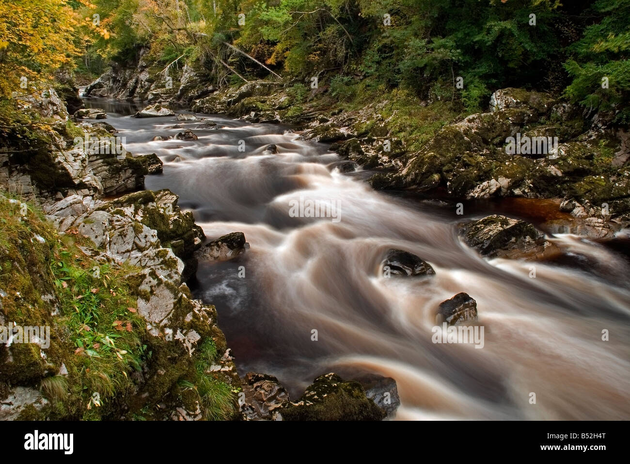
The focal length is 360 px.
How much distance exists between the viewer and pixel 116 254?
181 inches

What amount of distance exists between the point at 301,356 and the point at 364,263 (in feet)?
11.4

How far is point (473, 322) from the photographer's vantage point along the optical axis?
21.5ft

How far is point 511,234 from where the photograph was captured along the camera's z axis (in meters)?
8.76

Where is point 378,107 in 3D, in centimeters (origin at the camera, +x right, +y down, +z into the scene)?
(343, -671, 1914)

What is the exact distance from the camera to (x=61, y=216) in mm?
5207

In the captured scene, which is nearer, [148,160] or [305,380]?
[305,380]

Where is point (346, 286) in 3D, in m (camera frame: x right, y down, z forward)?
(0.71, 1.22, 8.06)

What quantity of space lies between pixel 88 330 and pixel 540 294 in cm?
805

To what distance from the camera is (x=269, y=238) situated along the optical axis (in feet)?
32.6

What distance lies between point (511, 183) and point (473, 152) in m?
1.87

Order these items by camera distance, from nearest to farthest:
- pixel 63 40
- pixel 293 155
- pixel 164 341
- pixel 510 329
pixel 164 341
pixel 510 329
pixel 63 40
pixel 293 155

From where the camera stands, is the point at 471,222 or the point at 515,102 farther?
the point at 515,102

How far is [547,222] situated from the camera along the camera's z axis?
9.91 m

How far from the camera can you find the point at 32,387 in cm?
265

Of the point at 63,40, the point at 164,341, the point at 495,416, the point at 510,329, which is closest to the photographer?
the point at 164,341

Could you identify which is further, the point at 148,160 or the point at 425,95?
the point at 425,95

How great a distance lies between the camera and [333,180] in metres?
14.3

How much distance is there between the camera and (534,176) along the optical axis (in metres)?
11.3

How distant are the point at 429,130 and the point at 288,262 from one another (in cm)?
997

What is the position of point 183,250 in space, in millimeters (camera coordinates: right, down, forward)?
(-2651, 376, 7168)

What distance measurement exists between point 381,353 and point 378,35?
2085 cm
